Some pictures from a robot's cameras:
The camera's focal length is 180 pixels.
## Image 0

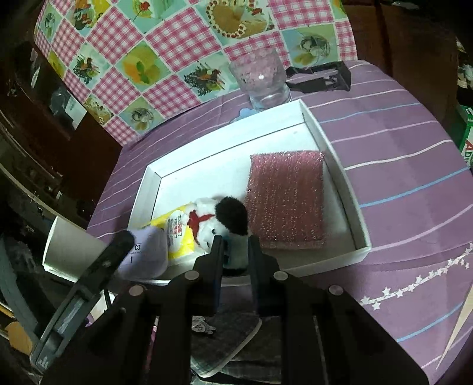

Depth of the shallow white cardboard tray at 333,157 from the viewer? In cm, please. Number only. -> 13.5
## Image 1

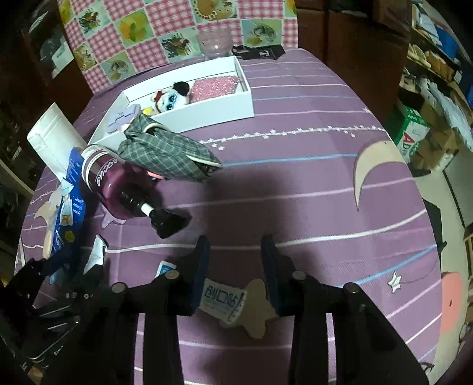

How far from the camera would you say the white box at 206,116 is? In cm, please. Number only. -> 21.5
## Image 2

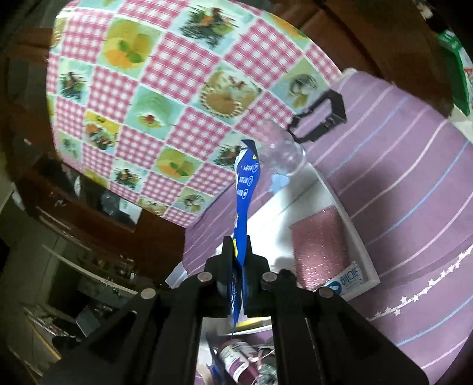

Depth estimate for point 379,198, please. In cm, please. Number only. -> 16.9
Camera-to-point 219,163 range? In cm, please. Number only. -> 50.4
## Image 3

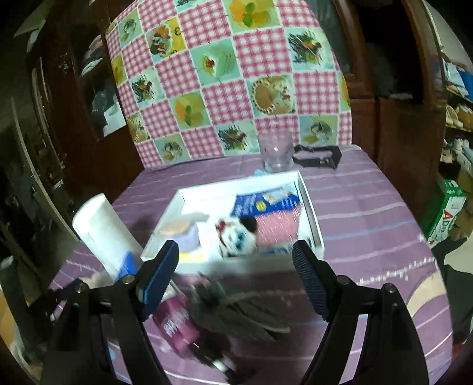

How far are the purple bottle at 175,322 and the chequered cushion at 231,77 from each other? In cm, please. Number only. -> 50.2
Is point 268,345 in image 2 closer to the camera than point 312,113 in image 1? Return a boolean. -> true
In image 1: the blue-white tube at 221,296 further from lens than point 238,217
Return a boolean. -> false
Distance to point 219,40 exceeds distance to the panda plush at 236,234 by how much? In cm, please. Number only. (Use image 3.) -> 8.6
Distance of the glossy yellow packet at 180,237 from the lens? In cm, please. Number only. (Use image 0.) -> 18.6
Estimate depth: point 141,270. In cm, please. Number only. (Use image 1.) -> 14.5
